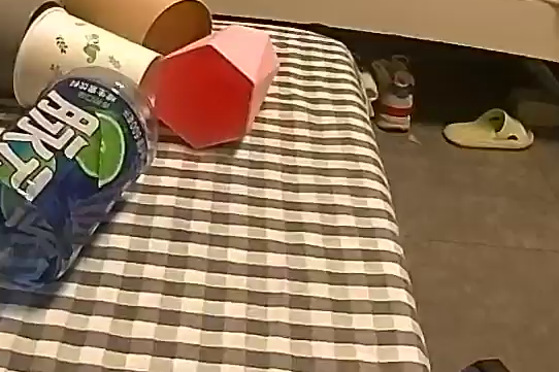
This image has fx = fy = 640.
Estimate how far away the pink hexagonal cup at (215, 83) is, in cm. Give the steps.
Actual span ≈ 6.4 cm
Edge pixels: (196, 41), (241, 137)
Span in the image = √((241 − 196)² + (137 − 41)²) = 106 px
Depth = focal length × actual span / span in the image = 640 × 6.4 / 106 = 38.6 cm
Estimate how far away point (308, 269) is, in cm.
31.2
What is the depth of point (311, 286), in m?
0.30
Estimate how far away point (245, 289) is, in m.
0.30
